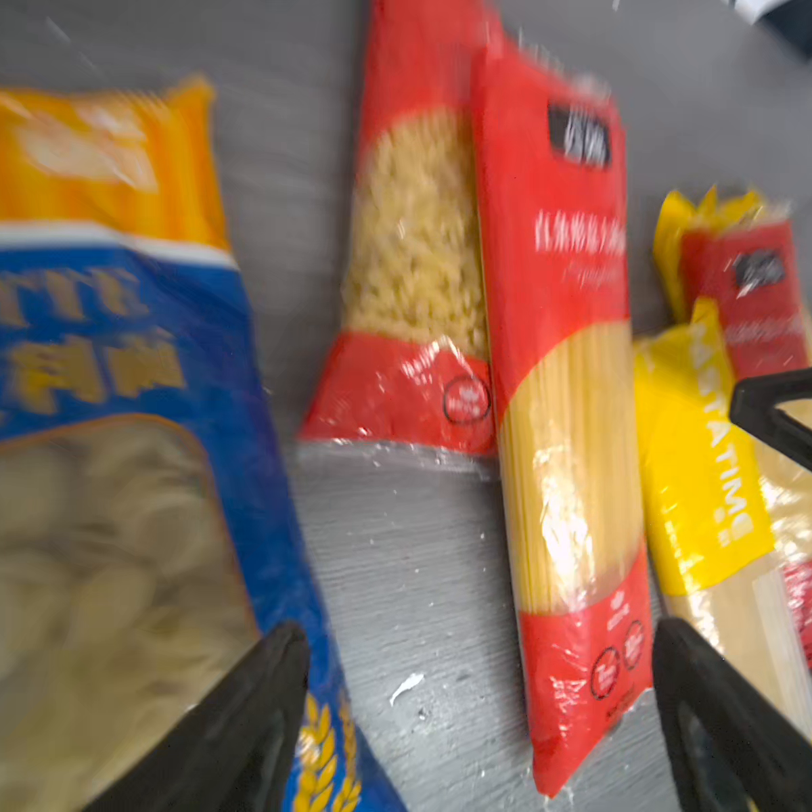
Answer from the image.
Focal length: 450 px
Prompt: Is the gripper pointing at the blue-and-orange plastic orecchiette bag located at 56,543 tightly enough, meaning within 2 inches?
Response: No

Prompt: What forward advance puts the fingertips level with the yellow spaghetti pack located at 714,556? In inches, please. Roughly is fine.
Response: 5

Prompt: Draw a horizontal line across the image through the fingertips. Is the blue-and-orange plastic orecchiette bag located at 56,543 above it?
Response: Yes

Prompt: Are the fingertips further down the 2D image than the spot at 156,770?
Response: No

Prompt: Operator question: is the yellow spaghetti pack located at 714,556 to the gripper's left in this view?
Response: No

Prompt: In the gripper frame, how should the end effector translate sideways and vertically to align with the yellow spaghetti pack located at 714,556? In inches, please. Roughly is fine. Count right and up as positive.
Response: (6, -4)

